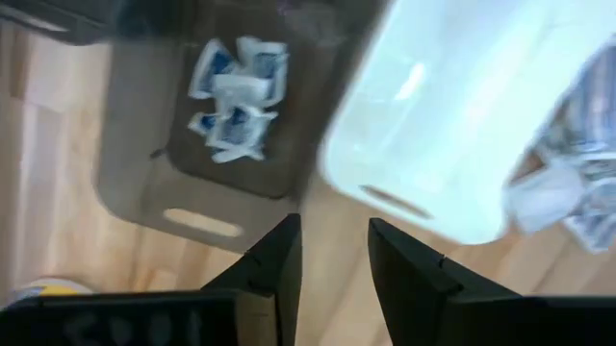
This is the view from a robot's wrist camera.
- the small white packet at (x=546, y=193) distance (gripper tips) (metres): 0.331
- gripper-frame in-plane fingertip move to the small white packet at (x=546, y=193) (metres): 0.243 right / 0.076 down
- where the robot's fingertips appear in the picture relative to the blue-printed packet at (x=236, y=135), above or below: below
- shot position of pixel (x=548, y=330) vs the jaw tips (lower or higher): lower
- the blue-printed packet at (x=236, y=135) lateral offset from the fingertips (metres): 0.076 left
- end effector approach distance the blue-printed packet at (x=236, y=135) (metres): 0.172
